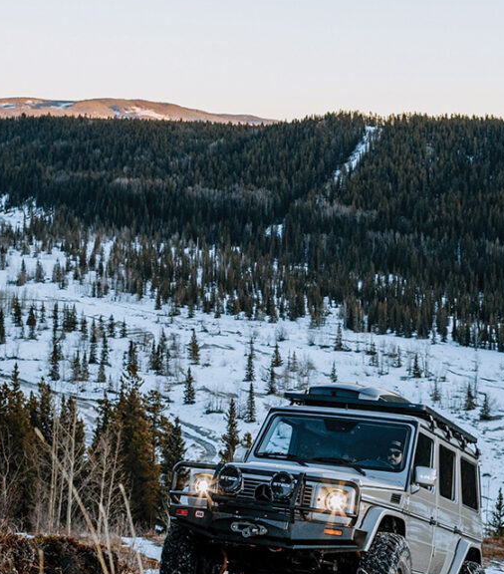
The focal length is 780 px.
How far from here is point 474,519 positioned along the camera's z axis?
1257 cm

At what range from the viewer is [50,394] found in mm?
59557

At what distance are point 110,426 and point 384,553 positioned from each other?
41300mm

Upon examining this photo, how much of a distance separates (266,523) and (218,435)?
68.7 metres

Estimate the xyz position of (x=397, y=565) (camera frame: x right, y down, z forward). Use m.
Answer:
(1.65, 3.16, 8.52)

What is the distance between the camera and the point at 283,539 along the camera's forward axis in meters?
8.33

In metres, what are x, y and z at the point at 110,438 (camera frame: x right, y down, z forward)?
(-8.92, 9.67, 49.39)

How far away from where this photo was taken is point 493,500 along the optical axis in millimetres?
64431

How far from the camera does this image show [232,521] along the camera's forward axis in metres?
8.66

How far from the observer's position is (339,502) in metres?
8.38

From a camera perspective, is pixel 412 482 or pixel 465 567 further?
pixel 465 567

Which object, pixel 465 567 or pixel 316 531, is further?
pixel 465 567

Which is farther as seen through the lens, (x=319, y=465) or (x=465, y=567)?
(x=465, y=567)

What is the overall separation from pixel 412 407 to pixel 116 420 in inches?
1845

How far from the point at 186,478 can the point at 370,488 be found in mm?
2247

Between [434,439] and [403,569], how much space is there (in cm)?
223

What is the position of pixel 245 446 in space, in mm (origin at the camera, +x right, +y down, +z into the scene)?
(-88, 2314, 11101)

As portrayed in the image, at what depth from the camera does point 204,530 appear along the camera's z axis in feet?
28.8

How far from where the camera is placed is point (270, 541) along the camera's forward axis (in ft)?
27.5

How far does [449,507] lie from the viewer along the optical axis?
11.1 m

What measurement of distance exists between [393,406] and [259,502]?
2723 millimetres
